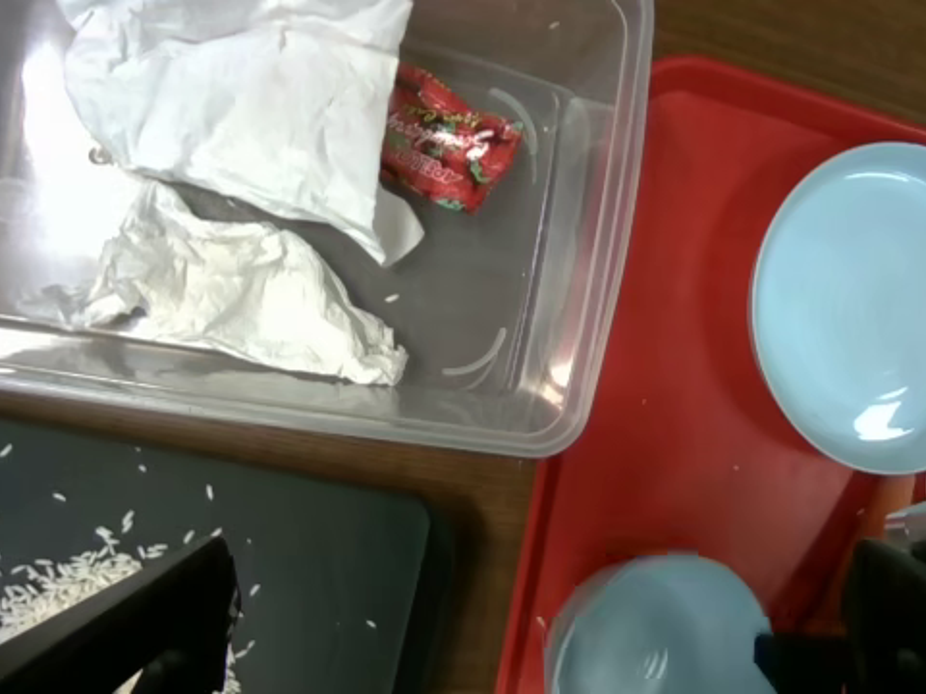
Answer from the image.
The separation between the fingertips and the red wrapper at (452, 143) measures 244 millimetres.
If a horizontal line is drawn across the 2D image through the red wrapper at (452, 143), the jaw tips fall below it.
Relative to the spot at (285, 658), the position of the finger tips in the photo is higher.
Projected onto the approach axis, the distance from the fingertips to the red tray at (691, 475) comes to 208 millimetres.
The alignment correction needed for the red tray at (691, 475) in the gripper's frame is 81 millimetres to the right and 142 millimetres down.
